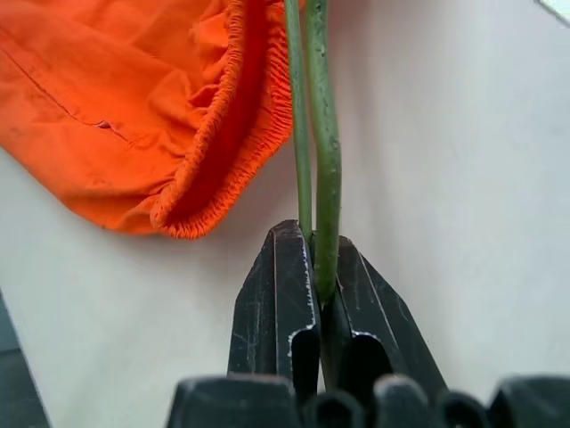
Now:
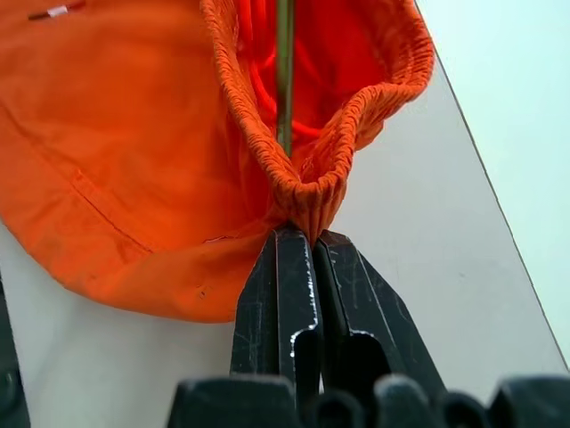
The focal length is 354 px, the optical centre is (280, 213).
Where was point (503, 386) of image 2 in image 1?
on the gripper
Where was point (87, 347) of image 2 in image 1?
[136, 365]
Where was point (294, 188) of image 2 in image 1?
moved
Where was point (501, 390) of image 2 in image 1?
on the gripper
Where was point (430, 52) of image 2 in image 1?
out of view
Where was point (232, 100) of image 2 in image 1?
moved
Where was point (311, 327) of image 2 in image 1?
on the gripper
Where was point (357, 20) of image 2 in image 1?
out of view
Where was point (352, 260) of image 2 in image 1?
on the gripper
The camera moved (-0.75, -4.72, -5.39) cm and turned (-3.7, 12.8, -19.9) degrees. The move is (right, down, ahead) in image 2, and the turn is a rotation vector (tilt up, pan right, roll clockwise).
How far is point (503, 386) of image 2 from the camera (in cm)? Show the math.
In image 1: it moves with the camera, so can't triangulate
Estimated depth ≈ 5.0 cm
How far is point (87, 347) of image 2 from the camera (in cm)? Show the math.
In image 1: (136, 365)
Lens distortion: small
With the camera's turn undone = (136, 365) rotated by (3.7, -12.8, 19.9) degrees = (-9, 280)
Disparity in x = -9 - 87 = -96 px
Pixels from centre = -9 - 280 = -289 px
Depth = (focal length × move right - pixels from centre × move ahead) / disparity = (354 × (-0.75) - (-289) × (-5.39)) / (-96) = (-265.5 - 1557.71) / (-96) = -1823.21 / (-96) = 19.0 cm
